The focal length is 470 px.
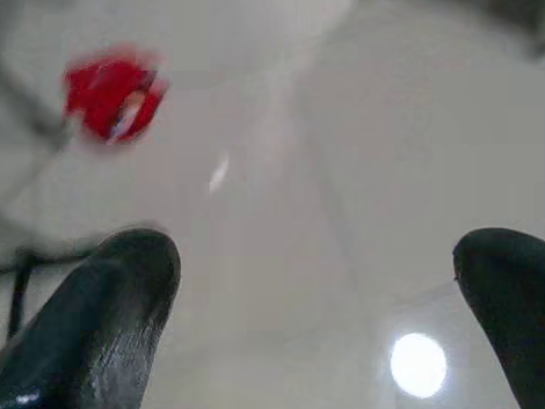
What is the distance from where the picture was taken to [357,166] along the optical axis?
82.2 centimetres

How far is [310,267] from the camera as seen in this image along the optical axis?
0.784 metres

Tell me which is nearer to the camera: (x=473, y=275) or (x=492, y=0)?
(x=473, y=275)

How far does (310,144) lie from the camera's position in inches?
33.58

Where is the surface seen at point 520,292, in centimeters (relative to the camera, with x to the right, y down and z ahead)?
(4.2, 1.5, 7.8)

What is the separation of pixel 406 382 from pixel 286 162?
0.412 meters

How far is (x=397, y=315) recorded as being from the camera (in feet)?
2.359

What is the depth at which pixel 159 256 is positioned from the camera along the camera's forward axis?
94 mm

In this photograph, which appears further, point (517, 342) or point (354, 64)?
point (354, 64)

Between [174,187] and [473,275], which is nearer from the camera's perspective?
[473,275]

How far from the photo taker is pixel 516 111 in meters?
0.808

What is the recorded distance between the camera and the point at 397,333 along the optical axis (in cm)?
70.8

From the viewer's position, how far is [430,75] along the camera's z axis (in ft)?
2.802

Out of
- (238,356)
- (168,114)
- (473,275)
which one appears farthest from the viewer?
(168,114)

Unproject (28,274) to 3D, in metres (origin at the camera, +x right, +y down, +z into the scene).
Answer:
(-0.438, 0.125, 0.860)

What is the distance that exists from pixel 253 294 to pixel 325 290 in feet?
0.397

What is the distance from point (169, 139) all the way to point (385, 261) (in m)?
0.470

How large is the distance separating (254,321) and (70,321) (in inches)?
29.01

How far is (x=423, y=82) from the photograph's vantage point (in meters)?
0.852

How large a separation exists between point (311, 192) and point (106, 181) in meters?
0.398

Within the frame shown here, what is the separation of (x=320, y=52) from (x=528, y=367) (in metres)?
0.906

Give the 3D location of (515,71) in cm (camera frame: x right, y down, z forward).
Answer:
(43.8, -24.0, 83.0)

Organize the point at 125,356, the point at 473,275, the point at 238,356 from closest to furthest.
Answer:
the point at 125,356, the point at 473,275, the point at 238,356
